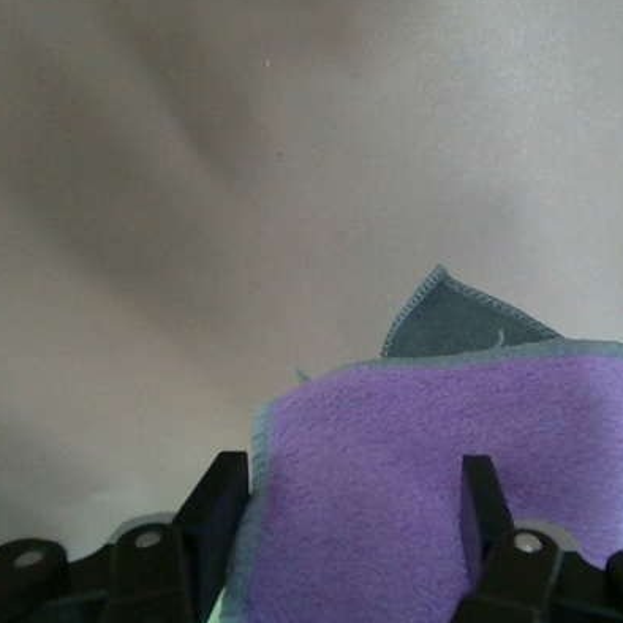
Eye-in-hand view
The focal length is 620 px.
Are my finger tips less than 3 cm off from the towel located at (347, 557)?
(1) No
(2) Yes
2
